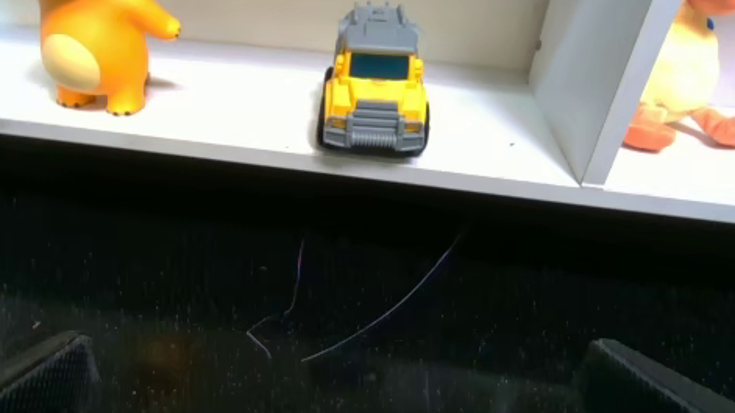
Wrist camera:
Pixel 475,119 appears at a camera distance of 36.6 cm.
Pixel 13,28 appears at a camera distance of 45.2 cm.
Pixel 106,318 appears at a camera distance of 29.3 cm.
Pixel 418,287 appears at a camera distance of 35.4 cm.
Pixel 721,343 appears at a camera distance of 34.2 cm.
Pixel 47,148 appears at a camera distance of 45.9 cm.
